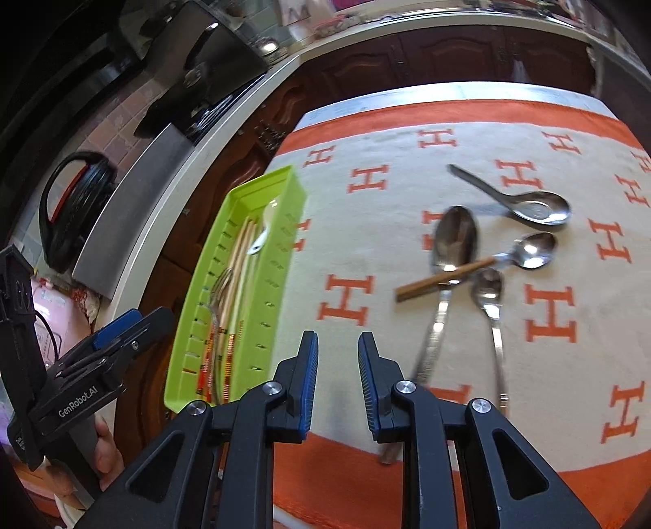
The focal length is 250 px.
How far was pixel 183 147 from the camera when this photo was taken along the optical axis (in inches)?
15.44

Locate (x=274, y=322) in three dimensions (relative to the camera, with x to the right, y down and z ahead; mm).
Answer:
(-60, 41, 231)

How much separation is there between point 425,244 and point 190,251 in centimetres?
40.0

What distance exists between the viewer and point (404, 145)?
277 mm

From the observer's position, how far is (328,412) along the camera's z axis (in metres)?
0.178

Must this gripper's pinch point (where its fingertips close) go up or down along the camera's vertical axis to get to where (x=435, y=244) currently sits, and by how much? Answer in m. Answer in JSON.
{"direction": "up", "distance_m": 0.064}

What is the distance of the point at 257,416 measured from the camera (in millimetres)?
64

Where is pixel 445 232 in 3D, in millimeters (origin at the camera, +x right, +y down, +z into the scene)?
(85, -37, 181)

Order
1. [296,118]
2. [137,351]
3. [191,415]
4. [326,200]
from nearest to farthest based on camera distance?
[191,415] < [137,351] < [326,200] < [296,118]

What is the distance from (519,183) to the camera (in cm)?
18.7

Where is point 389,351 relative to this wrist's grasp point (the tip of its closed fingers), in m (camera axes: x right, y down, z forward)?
(0.038, 0.018, 0.051)

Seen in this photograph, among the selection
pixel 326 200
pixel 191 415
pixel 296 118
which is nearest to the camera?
pixel 191 415

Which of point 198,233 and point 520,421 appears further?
point 198,233

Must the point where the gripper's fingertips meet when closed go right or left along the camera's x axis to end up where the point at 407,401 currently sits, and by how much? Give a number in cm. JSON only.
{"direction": "right", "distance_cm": 2.2}

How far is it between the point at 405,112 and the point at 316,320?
334 mm

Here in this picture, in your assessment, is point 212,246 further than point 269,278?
Yes

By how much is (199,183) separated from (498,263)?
48.5cm

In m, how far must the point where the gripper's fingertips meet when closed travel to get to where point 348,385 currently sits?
0.070

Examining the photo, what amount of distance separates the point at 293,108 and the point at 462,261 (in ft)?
2.430

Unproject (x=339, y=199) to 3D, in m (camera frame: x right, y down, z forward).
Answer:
(0.002, -0.093, 0.280)

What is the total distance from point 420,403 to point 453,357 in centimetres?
10.6

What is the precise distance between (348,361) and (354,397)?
30 millimetres

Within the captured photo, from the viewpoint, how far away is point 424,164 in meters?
0.248

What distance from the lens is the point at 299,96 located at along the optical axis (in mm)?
663

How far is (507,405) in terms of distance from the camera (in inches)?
4.87

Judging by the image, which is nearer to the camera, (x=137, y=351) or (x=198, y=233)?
(x=137, y=351)

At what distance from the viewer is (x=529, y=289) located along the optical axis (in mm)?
149
